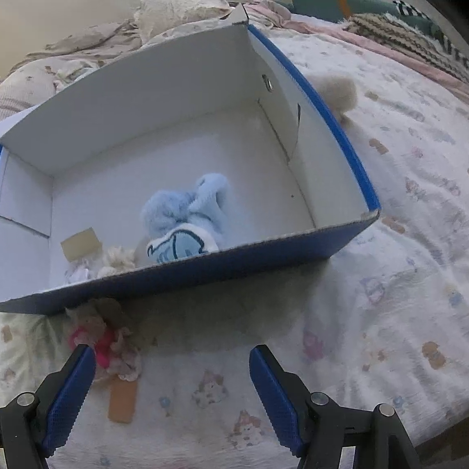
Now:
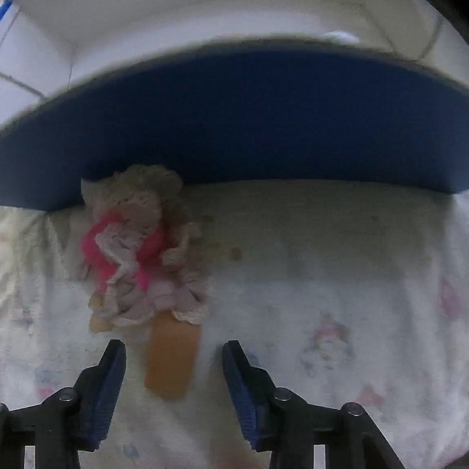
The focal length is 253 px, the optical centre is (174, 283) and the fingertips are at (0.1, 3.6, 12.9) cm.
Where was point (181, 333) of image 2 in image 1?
[125, 386]
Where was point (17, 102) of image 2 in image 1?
[19, 240]
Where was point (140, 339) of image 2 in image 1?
[104, 391]
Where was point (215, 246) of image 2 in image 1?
[142, 337]
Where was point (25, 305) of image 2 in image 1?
[36, 377]
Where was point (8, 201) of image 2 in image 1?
[23, 312]
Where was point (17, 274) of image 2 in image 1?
[29, 357]
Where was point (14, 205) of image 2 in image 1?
[24, 312]
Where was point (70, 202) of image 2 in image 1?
[61, 311]
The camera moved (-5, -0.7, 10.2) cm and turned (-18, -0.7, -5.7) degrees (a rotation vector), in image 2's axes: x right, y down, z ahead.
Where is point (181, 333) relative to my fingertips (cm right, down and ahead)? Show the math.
In image 1: (125, 386)
Lens distortion: too large to triangulate
Estimated depth: about 13.0 cm
Right of the camera = (x - centre x) * depth / focal length = (181 - 174) * 13.0 / 253 = 0.4 cm
Down from the camera = (y - centre y) * depth / focal length = (333 - 283) * 13.0 / 253 = 2.6 cm
Offset = (right, down, depth) - fingertips = (0.4, 2.6, 13.0) - (0.1, 3.6, 12.9) = (0.3, -1.0, 0.1) cm
If I closed now, would that point be between the fingertips? yes
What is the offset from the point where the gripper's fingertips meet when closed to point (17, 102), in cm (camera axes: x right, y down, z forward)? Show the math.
In image 1: (19, 240)
Lens distortion: too large to triangulate
Estimated depth: about 13.6 cm
Right of the camera: about -12.8 cm
Down from the camera: about -14.8 cm
Offset = (right, down, depth) - fingertips = (-12.8, -14.8, 13.6) - (0.1, 3.6, 12.9) = (-12.9, -18.4, 0.7) cm
If I closed now, would that point be between the fingertips? no
